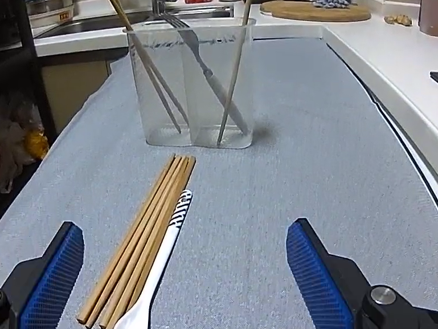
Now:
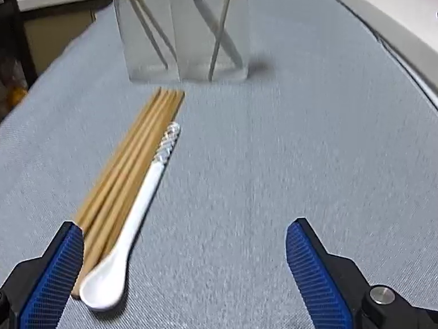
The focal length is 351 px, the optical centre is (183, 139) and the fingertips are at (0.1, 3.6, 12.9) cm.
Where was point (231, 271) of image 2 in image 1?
[232, 318]
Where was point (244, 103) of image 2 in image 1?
[248, 170]
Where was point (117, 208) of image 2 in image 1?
[140, 265]
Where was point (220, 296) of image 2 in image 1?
out of view
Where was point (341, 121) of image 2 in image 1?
[331, 187]
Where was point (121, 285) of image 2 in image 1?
out of view
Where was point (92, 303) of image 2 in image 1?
out of view
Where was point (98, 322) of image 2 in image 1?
out of view
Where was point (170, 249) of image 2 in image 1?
[183, 300]
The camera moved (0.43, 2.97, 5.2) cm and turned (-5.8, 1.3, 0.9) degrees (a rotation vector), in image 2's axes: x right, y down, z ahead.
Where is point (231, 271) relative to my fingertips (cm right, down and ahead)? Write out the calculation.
In image 1: (232, 318)
Lens distortion: too large to triangulate
Depth by eye ~ 18.7 cm
Right of the camera ~ 2.7 cm
Down from the camera ~ 7.4 cm
Offset = (right, down, depth) - fingertips = (2.7, 7.4, 18.7) - (0.1, 3.6, 12.9) = (2.6, 3.8, 5.8) cm
If I closed now, would that point be between the fingertips? no
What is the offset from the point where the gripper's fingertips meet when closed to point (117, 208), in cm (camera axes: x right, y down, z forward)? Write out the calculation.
In image 1: (140, 265)
Lens distortion: too large to triangulate
Depth by eye ~ 23.3 cm
Right of the camera ~ -4.5 cm
Down from the camera ~ 4.7 cm
Offset = (right, down, depth) - fingertips = (-4.5, 4.7, 23.3) - (0.1, 3.6, 12.9) = (-4.6, 1.1, 10.4) cm
If I closed now, would that point be between the fingertips? no
